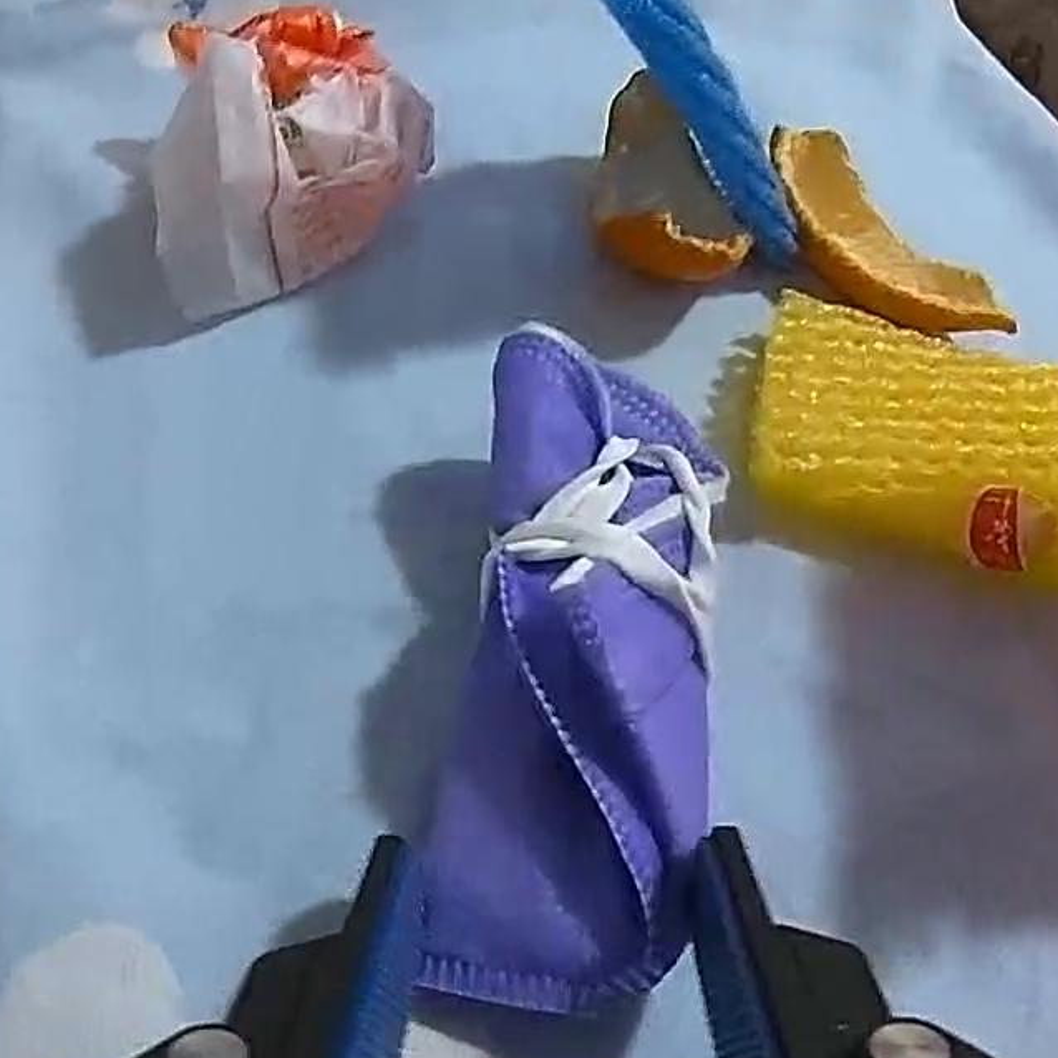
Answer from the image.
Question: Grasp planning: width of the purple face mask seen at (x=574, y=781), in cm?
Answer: 3.1

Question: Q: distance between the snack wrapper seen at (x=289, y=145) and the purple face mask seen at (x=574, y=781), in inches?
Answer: 5.1

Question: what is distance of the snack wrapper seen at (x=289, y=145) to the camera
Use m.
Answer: 0.171

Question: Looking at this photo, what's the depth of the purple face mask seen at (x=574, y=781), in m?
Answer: 0.123

